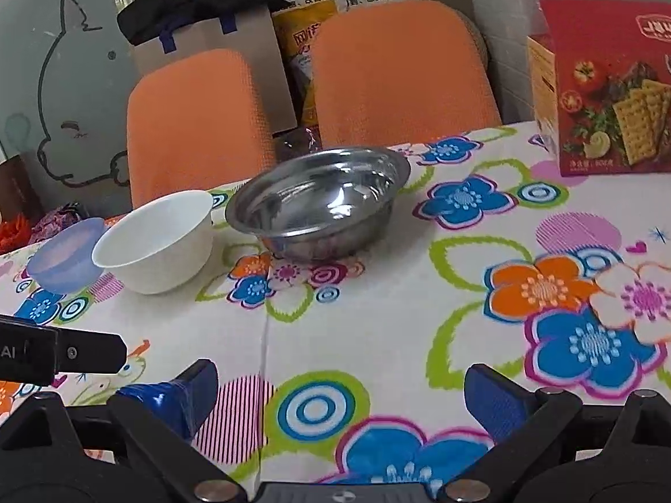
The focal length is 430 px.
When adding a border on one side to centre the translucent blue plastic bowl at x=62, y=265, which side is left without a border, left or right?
right

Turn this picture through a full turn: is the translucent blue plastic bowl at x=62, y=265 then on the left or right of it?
left

